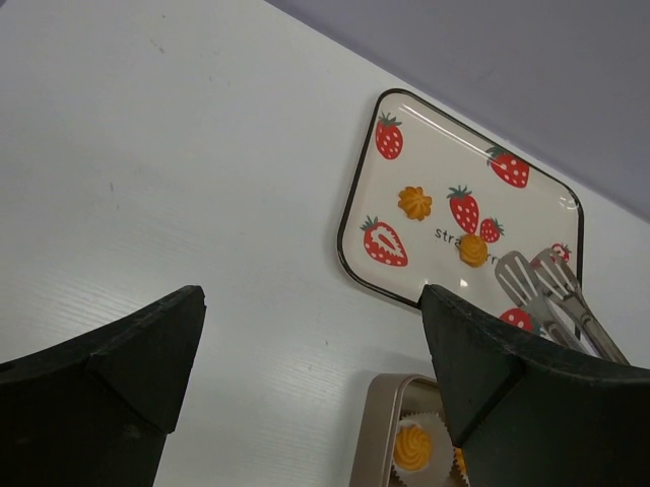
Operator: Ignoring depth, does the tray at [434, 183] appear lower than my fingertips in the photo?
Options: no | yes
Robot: no
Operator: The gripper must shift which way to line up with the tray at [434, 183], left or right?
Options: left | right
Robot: right
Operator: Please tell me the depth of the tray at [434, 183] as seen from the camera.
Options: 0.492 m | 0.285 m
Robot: 0.492 m
